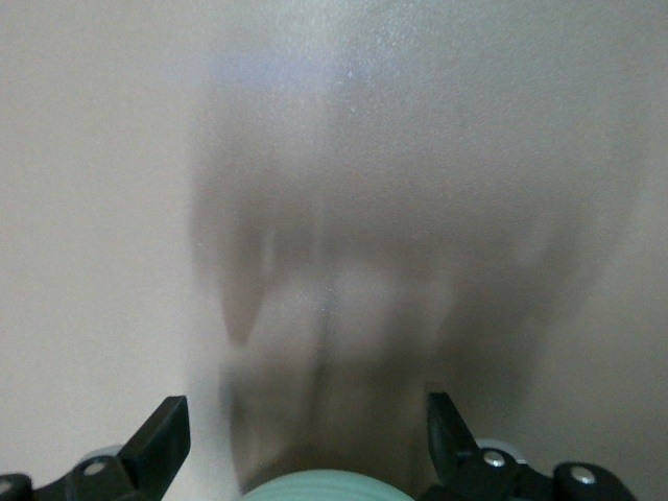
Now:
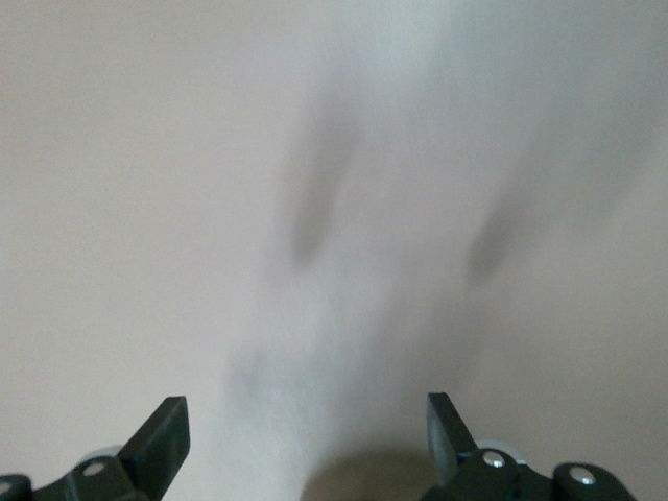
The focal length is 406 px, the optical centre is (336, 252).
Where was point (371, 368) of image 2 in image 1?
[263, 256]
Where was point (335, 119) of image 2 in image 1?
out of view
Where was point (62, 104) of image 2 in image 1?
out of view
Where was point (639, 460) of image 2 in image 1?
[654, 308]
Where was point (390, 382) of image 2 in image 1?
[293, 270]
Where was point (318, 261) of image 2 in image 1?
[153, 114]
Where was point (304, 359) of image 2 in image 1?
[175, 263]
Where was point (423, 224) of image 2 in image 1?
[276, 18]
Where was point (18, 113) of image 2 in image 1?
out of view
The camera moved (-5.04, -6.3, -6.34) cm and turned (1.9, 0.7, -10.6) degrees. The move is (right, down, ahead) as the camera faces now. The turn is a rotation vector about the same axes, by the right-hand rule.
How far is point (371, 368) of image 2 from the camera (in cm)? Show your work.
Match in image 1: (263, 256)
Lens distortion: small
With the camera's turn undone = (263, 256) rotated by (-1.9, -0.7, 10.6) degrees = (257, 255)
Shift in x = 257 - 371 = -114 px
Pixels from centre = 257 - 336 = -79 px
Depth = (focal length · move right - pixels from centre · move ahead) / shift = (406 · (-5.04) - (-79) · (-6.34)) / (-114) = (-2046.24 - 500.86) / (-114) = -2547.1 / (-114) = 22.3 cm
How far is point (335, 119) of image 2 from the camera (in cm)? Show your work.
Match in image 1: out of view, so can't triangulate
Estimated depth ≈ 19.5 cm
